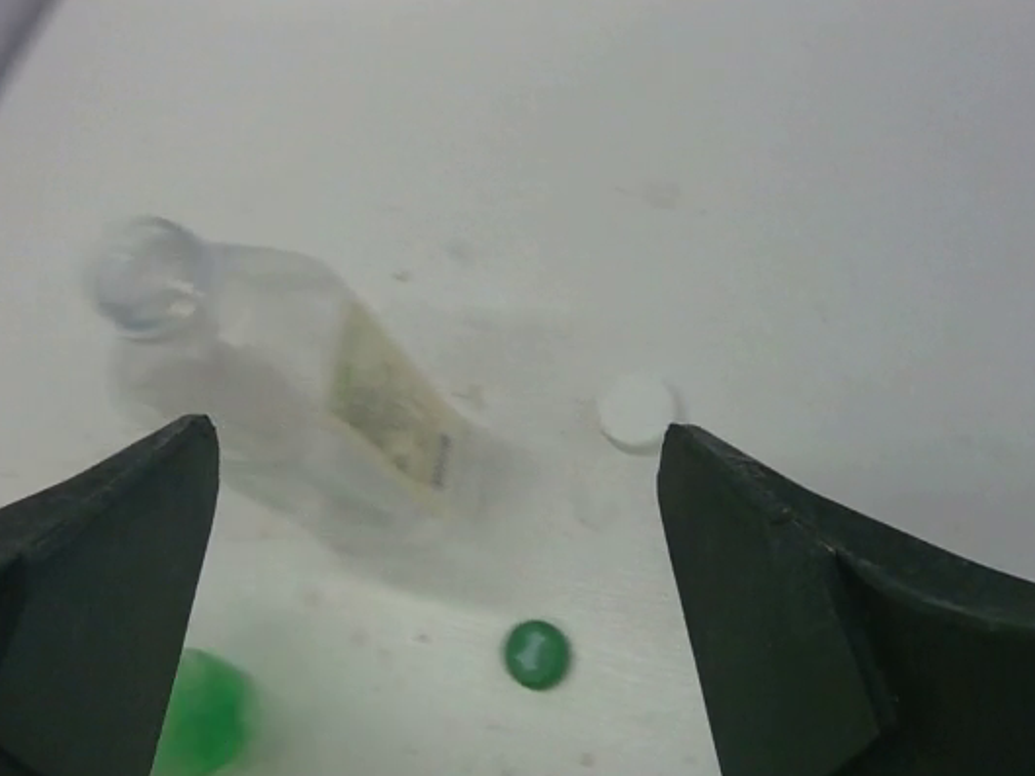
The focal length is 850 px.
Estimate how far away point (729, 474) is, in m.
0.114
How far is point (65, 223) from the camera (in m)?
0.619
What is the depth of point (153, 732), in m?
0.118
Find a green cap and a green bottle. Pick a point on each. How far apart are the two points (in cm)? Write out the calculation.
Green cap: pixel (536, 646), depth ~ 38.5 cm
Green bottle: pixel (207, 710), depth ~ 39.1 cm
Offset across the image ~ 15.5 cm
Depth offset = 39.1 - 38.5 = 0.6 cm
Distance = sqrt(offset across the image**2 + depth offset**2) = sqrt(15.5**2 + 0.6**2) = 15.5 cm
